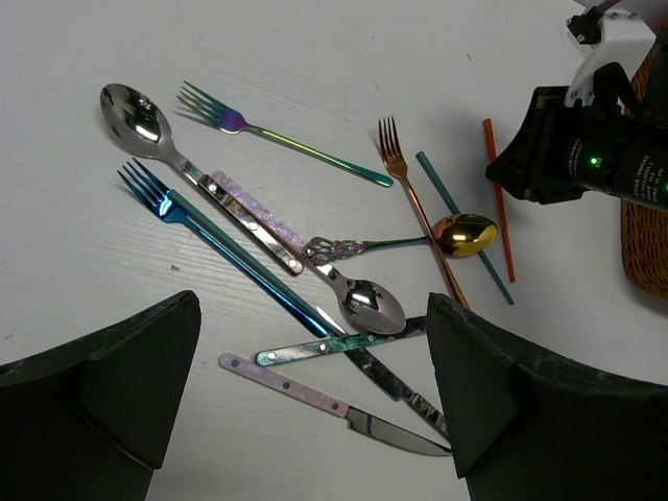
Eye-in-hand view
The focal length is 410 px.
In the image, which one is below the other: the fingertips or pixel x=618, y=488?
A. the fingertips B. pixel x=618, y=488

B

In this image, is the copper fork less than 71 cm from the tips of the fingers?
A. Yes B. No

A

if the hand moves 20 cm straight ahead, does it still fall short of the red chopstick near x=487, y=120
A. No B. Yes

B

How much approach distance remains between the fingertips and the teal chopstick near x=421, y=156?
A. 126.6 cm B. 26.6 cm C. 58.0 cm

B

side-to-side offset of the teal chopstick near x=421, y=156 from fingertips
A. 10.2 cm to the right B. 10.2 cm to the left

A

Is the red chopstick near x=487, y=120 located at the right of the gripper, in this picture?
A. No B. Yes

B

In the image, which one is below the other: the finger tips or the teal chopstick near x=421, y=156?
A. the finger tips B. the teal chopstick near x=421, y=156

A

